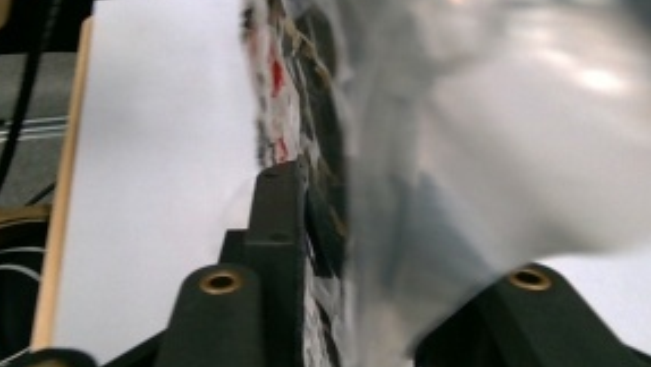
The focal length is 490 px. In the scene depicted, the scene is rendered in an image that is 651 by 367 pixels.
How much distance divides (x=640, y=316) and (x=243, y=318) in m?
0.30

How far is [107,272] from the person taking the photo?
0.924ft

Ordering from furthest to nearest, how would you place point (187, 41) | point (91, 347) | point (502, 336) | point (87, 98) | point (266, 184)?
1. point (187, 41)
2. point (87, 98)
3. point (91, 347)
4. point (266, 184)
5. point (502, 336)

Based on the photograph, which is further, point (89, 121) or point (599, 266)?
point (89, 121)

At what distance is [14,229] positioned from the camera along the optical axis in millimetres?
390

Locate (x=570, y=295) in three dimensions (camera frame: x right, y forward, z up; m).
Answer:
(0.034, 0.070, -0.015)

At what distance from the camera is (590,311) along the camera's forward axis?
0.217 ft

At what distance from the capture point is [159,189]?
33.0cm

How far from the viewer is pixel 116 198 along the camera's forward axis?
1.056ft

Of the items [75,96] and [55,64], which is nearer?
[75,96]

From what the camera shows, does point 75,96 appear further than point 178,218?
Yes

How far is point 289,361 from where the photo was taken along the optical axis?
77 mm

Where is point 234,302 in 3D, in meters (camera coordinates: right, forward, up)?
(-0.012, 0.066, -0.016)

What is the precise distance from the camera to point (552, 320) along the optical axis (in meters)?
0.06

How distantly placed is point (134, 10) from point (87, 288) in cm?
32.9

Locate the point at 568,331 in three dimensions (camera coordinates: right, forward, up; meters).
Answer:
(0.030, 0.062, -0.018)

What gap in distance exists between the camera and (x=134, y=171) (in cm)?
34.0

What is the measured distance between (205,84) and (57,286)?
20.5cm

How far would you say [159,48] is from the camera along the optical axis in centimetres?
44.8

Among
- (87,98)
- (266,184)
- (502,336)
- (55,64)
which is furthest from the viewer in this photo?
(55,64)

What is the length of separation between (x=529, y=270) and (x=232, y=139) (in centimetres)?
31.3
